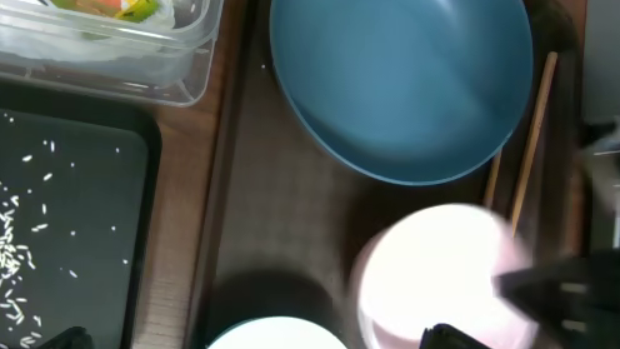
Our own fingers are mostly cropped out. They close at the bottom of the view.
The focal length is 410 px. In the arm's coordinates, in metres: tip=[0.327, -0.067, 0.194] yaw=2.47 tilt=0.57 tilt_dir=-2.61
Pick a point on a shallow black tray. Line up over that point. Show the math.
Shallow black tray: pixel (103, 178)
Where the gripper would land: (190, 268)
Error right in the image ≈ -0.061 m
Error up in the image ≈ 0.063 m
Image right, in the arm's axes = (cos(yaw), sin(yaw)) = (cos(2.47), sin(2.47)) = (-0.783, 0.622)
Image up, in the arm's axes = (-sin(yaw), cos(yaw)) = (-0.622, -0.783)
Move = error right × image right + error up × image up = -0.061 × (-0.783, 0.622) + 0.063 × (-0.622, -0.783) = (0.009, -0.087) m
New position = tip + move = (0.327, -0.067) + (0.009, -0.087) = (0.336, -0.154) m
Distance to move = √(0.009² + (-0.087)²) = 0.087 m
Lined up already (within 0.02 m)? 0.087 ≥ 0.02, so no
